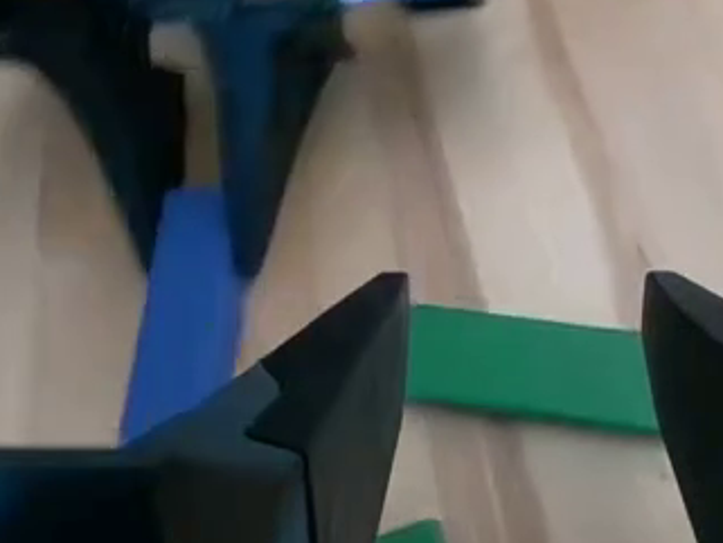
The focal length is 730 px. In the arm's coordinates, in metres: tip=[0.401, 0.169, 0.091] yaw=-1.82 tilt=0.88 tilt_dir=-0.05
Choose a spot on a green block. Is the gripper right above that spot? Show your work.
Green block: at (532, 372)
Spot straight below the gripper: (577, 399)
Offset right in the picture ≈ -0.011 m
Offset up in the picture ≈ 0.007 m
Picture right, in the arm's axes = (cos(yaw), sin(yaw)) = (cos(-1.82), sin(-1.82)) = (-0.247, -0.969)
Picture up, in the arm's axes = (-sin(yaw), cos(yaw)) = (0.969, -0.247)
Move = offset right * picture right + offset up * picture up = -0.011 * (-0.247, -0.969) + 0.007 * (0.969, -0.247) = (0.009, 0.009) m
Target = tip + move = (0.401, 0.169) + (0.009, 0.009) = (0.410, 0.178) m
Distance to move = sqrt(0.009^2 + 0.009^2) = 0.013 m
Lined up (within 0.02 m)? 0.013 < 0.02, so yes
